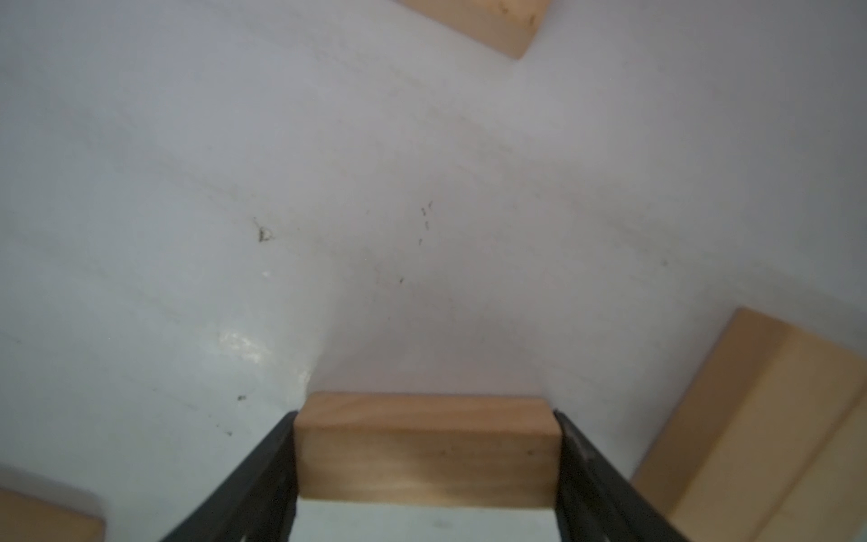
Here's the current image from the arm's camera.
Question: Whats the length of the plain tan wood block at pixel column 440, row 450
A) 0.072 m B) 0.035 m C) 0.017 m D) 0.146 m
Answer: A

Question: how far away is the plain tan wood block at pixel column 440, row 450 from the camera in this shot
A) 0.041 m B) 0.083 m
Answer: B

